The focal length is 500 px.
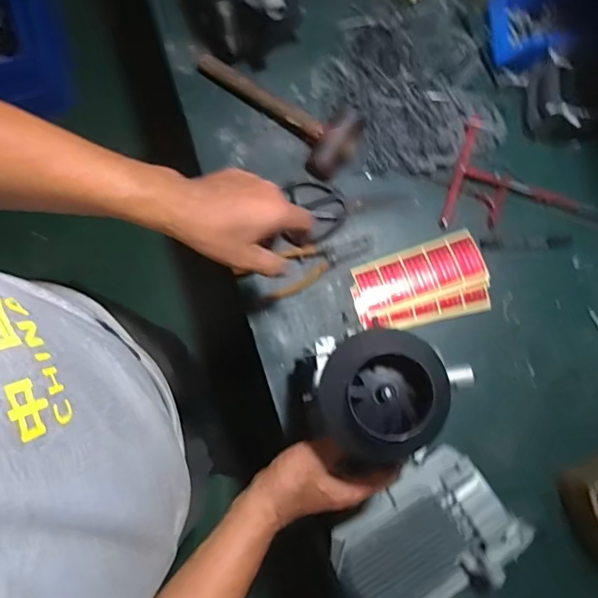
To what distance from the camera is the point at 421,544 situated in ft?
1.915

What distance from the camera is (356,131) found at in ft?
2.422

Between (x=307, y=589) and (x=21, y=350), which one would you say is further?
(x=307, y=589)

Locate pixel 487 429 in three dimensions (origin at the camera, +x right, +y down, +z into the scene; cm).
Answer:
(27.9, 19.3, 73.3)

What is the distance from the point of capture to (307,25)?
31.58 inches

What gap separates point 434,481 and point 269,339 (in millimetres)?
294

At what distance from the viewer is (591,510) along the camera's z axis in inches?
24.34

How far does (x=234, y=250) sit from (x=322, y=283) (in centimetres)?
30.0

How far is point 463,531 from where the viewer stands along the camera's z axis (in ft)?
1.917

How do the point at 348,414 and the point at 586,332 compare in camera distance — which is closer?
the point at 348,414

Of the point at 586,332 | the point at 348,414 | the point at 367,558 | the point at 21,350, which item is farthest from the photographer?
the point at 586,332

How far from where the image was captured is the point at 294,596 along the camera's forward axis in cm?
140.8

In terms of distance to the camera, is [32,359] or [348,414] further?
[348,414]

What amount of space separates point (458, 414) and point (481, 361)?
0.086 metres

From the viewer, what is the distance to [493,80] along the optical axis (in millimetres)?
787

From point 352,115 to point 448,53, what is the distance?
17.3 centimetres

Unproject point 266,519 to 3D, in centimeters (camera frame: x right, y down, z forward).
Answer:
(-2.9, 19.6, 44.6)

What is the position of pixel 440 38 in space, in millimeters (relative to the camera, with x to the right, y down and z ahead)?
(208, -383, 724)

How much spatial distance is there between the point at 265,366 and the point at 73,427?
48.1 cm

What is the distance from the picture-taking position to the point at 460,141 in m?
0.749

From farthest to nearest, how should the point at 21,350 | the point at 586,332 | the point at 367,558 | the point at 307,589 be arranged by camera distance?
the point at 307,589
the point at 586,332
the point at 367,558
the point at 21,350

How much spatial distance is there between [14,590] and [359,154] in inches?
27.79

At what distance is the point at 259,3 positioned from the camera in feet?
2.081
